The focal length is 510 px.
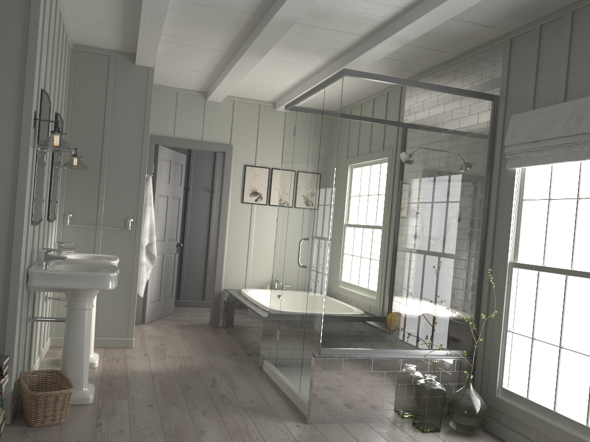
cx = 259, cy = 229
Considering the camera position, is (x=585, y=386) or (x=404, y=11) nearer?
(x=585, y=386)

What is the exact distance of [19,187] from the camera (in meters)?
2.94

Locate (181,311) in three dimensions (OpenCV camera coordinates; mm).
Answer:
(-1070, 1124, 6966)

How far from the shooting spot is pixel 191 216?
7.32 m

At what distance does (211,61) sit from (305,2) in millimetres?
1819

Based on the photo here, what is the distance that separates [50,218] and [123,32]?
1652mm

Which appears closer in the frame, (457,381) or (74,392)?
(74,392)

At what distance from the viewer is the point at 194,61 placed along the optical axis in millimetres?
4862

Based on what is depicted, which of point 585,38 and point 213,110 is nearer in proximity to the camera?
point 585,38

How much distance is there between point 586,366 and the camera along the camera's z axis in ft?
9.33

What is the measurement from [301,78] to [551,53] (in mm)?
2424

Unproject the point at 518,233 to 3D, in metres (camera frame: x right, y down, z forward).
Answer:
(1.75, 0.03, 3.43)

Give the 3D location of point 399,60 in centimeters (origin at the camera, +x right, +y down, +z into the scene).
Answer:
(120, -144, 435)

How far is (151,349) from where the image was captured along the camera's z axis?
4.87 meters

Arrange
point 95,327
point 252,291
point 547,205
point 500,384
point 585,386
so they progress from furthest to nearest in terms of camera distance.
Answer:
point 252,291 > point 95,327 > point 500,384 > point 547,205 > point 585,386

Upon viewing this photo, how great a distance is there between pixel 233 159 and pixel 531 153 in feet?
11.6

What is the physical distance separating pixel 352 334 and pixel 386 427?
657mm

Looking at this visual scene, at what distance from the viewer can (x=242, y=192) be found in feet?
20.2

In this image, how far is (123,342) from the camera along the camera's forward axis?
4844 mm

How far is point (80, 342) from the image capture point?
3404mm

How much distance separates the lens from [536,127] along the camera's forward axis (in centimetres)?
323

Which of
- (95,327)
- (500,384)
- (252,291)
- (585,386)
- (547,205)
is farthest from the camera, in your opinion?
(252,291)

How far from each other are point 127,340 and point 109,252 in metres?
0.86
